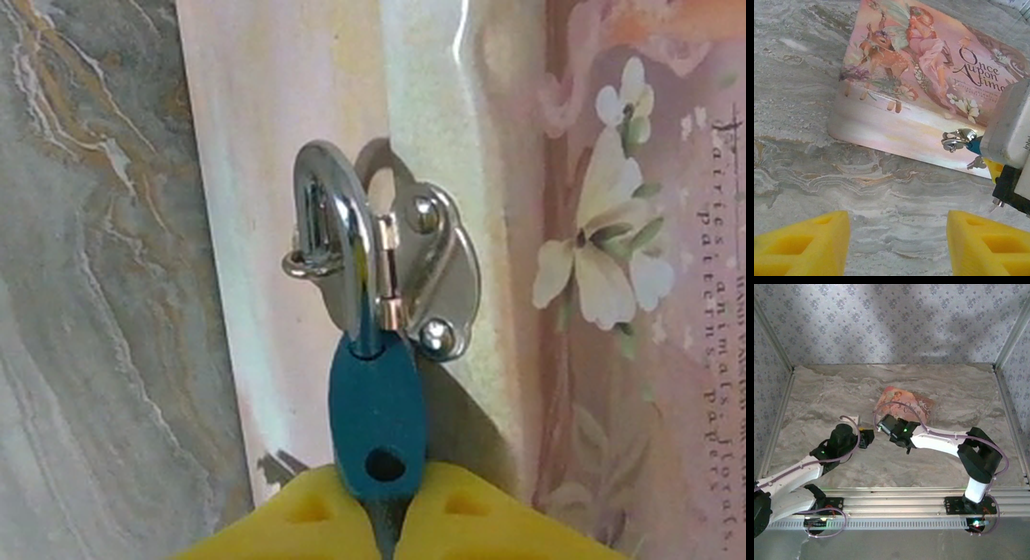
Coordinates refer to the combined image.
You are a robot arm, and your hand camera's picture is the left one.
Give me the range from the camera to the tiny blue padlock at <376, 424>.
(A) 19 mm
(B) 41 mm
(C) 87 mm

(C)

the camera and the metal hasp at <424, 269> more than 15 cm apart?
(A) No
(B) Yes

(A)

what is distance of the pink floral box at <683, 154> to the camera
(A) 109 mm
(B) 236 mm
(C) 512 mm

(A)

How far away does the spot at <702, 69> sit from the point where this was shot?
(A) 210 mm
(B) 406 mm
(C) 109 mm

(C)

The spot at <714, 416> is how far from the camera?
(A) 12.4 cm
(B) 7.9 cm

(A)

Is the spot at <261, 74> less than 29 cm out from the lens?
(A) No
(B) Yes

(B)

